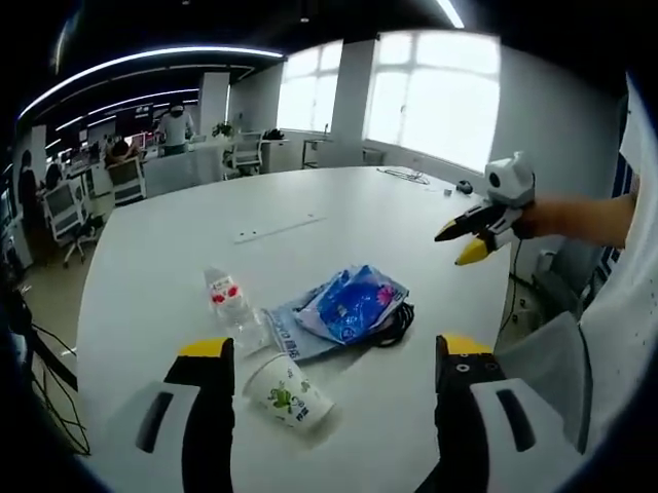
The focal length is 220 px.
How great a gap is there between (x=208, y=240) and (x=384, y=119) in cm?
282.9

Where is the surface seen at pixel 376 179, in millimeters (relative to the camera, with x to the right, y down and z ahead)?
(262, -409, 1288)

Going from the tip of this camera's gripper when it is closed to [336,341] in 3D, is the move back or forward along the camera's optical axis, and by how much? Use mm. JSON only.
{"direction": "forward", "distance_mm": 137}

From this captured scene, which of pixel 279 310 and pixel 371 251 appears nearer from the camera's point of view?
pixel 279 310

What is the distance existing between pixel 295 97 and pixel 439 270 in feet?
14.38

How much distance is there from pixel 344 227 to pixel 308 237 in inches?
5.00

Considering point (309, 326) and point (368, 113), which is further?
point (368, 113)

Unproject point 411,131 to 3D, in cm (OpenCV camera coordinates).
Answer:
(96.8, -141.8, 233.4)

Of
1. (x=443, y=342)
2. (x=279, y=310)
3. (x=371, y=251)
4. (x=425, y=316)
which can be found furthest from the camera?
(x=371, y=251)

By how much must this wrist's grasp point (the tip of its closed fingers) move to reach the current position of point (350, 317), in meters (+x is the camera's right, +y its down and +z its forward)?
(0.025, 0.053, 0.172)

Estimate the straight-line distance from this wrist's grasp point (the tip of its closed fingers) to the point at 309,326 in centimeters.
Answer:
17.6

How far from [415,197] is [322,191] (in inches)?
19.34

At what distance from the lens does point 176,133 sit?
5.679 feet

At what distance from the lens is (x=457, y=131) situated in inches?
75.91

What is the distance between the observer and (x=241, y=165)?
9.633ft

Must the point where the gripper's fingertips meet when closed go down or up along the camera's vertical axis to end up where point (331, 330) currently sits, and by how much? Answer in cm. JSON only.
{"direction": "down", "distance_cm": 6.3}

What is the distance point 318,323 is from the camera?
0.916ft

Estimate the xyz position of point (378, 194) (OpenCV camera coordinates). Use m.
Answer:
(0.208, -0.237, 0.989)

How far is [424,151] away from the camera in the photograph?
2322 millimetres

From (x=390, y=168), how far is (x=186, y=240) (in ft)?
5.57

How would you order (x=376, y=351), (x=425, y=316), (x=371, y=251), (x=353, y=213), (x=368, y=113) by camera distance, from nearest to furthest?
1. (x=376, y=351)
2. (x=425, y=316)
3. (x=371, y=251)
4. (x=353, y=213)
5. (x=368, y=113)

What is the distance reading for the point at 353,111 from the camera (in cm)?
273.2

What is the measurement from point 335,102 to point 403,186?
2.53m

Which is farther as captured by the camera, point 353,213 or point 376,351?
point 353,213

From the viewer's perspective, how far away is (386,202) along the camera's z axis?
2.943 ft

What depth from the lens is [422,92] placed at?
201.6 centimetres

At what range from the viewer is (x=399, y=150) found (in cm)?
250.6
